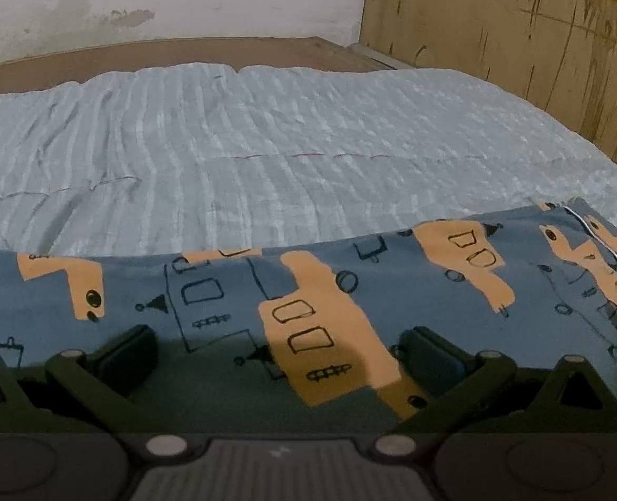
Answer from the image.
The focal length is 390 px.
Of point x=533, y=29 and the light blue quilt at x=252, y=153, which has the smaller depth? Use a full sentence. Point x=533, y=29 and the light blue quilt at x=252, y=153 differ in depth, and the closer of them is the light blue quilt at x=252, y=153.
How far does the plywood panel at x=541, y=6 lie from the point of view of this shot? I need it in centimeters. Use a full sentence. In this image, the depth of the plywood panel at x=541, y=6 is roughly 60.7 cm.
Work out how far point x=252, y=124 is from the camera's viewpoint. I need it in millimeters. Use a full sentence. Point x=252, y=124 lies at roughly 317 mm from the camera.
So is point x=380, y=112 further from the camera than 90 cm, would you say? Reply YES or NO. NO.
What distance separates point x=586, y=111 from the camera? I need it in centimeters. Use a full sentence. The depth of point x=586, y=111 is 58.8 cm.
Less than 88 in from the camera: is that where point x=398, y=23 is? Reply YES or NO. YES.
